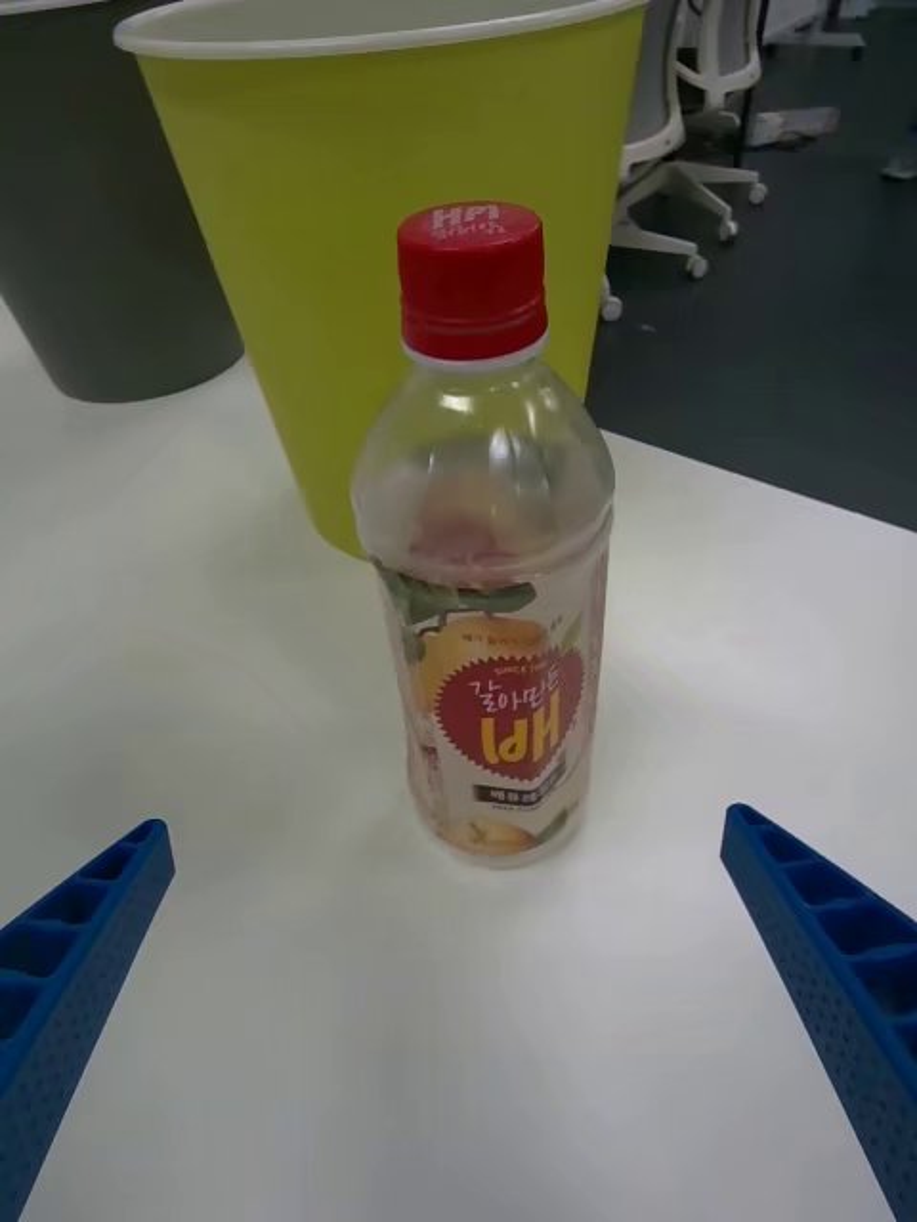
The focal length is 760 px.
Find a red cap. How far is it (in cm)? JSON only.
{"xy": [459, 281], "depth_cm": 14.6}
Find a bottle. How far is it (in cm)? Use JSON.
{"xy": [486, 510], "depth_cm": 16.9}
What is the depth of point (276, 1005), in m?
0.248
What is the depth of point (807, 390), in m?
1.994
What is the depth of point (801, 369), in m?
2.078
